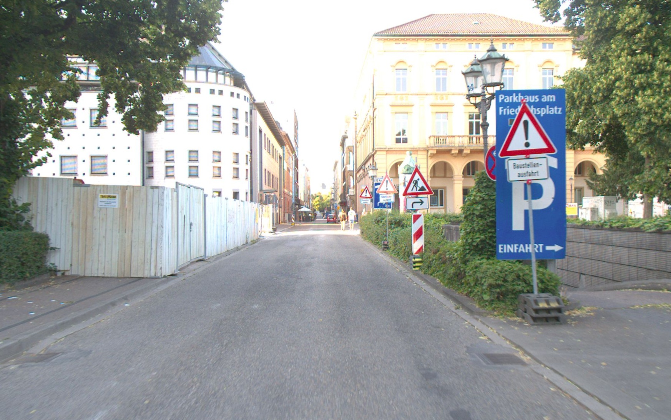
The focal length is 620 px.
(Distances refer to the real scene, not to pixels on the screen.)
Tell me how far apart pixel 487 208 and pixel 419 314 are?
2508 millimetres

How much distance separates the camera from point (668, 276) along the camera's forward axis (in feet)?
42.7

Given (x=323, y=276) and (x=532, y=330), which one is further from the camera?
(x=323, y=276)

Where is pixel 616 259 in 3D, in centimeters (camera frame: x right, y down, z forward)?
(695, 117, 1540)

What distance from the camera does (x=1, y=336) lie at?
7.46 metres

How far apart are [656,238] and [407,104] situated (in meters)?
47.2

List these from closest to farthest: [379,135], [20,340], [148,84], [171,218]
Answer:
1. [20,340]
2. [171,218]
3. [148,84]
4. [379,135]

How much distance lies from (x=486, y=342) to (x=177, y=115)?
152 feet

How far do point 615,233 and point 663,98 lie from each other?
6917 mm

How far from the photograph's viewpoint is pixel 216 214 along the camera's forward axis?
21.8 metres

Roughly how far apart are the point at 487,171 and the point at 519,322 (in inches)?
131

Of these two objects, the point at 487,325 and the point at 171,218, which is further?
the point at 171,218

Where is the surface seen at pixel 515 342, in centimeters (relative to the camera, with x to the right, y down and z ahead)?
(215, 151, 741)

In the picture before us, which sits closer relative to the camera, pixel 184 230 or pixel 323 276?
pixel 323 276

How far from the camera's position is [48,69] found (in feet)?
49.4

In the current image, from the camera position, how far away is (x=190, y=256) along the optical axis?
58.3 ft

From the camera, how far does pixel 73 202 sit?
14.1 metres

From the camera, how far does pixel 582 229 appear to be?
56.8 feet

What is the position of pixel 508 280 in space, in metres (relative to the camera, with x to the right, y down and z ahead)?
(2.63, 1.02, 9.43)

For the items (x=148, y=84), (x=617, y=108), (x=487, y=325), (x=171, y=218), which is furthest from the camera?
(x=617, y=108)

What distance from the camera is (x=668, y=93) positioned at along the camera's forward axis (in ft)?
65.9

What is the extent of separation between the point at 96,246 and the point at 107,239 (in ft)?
0.96

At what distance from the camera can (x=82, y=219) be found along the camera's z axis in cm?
1413
